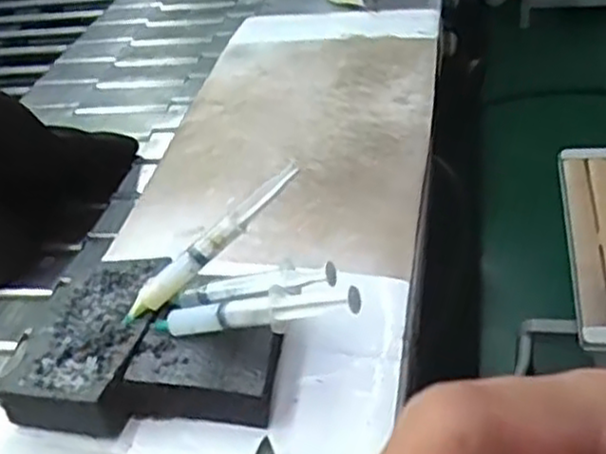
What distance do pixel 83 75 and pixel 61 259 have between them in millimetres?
412

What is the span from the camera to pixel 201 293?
498mm

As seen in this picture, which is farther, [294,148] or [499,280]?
[499,280]

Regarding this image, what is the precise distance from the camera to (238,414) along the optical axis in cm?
46.7

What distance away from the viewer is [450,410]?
0.130 meters

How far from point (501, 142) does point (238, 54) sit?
919 millimetres

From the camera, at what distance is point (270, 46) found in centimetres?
88.5

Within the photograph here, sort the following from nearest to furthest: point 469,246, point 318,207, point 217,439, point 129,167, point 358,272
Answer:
point 217,439
point 358,272
point 318,207
point 129,167
point 469,246

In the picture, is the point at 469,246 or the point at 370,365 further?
the point at 469,246

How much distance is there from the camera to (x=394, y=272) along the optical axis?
55.8 cm

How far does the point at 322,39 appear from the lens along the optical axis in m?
0.867

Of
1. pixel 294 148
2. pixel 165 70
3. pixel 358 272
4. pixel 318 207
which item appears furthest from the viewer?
pixel 165 70

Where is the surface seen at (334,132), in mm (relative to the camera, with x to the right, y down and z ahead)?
(30, -89, 717)

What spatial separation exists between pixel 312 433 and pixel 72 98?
0.679 metres

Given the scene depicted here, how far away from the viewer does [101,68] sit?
41.53 inches

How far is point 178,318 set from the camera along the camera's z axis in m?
0.488

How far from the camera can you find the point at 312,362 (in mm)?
497

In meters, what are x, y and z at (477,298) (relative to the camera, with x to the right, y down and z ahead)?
(0.322, 0.132, 1.400)

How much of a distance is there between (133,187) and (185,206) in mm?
171

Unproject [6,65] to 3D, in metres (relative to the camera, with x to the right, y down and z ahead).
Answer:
(-0.434, -0.237, 1.122)

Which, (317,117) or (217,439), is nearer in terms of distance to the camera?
(217,439)

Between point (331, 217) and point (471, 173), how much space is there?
85.7cm

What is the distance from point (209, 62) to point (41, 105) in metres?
0.226
